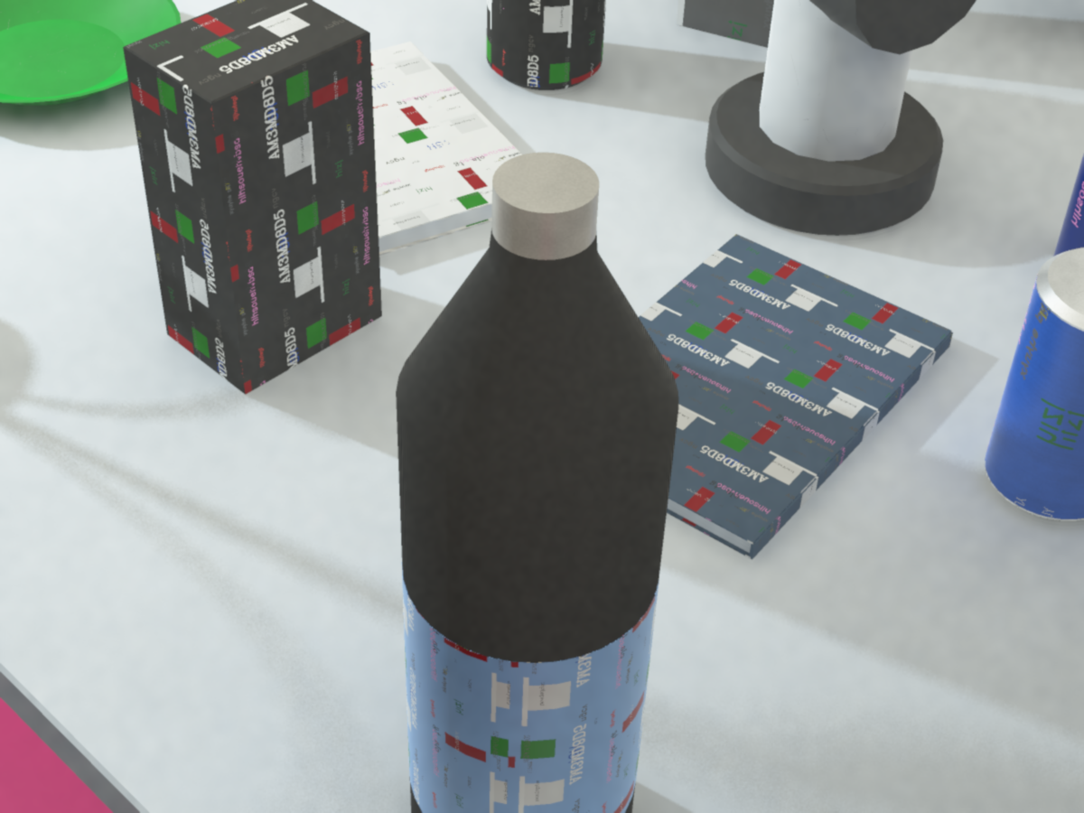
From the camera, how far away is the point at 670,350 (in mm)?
882

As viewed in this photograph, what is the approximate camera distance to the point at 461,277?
94.1 centimetres

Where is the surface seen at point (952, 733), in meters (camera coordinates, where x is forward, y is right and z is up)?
(0.715, 0.176, -0.140)

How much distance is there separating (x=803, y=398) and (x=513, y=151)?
10.45 inches

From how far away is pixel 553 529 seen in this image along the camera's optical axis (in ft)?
1.63

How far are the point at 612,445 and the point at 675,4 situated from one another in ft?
2.49

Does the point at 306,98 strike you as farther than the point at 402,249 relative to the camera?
No

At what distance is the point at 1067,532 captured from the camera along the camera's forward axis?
0.81 metres

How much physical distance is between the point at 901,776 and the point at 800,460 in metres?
0.18

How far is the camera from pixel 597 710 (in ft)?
1.86

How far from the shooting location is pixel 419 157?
3.301ft

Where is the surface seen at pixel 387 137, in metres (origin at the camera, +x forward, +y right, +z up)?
(1.021, -0.094, 0.164)

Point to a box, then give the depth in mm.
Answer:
(259, 182), 792 mm

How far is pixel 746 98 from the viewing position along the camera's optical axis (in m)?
1.03

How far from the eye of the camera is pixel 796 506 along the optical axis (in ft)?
2.65

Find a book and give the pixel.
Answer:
[775, 384]

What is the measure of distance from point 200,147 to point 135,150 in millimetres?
274

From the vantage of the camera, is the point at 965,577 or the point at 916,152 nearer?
the point at 965,577

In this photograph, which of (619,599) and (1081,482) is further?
(1081,482)
